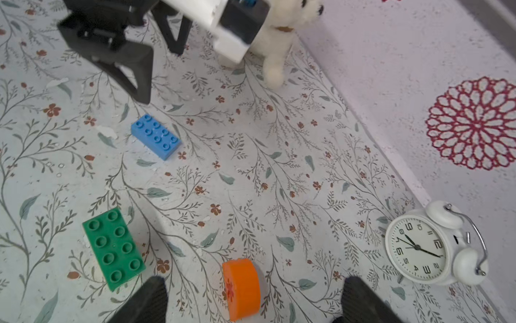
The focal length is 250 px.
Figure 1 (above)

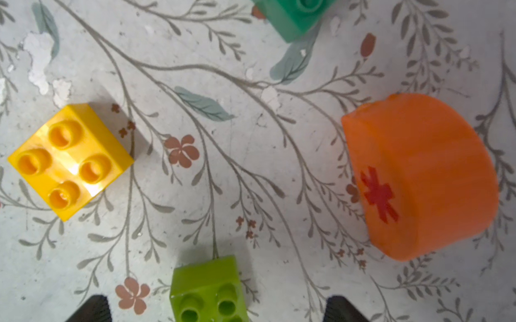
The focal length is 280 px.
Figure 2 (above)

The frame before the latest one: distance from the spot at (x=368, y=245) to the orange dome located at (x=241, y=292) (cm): 27.5
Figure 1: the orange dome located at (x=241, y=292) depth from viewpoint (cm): 29.8
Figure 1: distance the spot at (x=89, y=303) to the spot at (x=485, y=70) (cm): 69.6
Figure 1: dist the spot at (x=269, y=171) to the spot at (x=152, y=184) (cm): 19.3
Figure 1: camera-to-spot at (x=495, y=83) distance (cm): 45.0
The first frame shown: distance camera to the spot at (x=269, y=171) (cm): 43.6
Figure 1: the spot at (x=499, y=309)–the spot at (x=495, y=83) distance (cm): 45.4
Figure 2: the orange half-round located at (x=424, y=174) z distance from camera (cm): 10.9
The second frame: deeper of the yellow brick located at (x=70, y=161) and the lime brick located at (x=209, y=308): lime brick
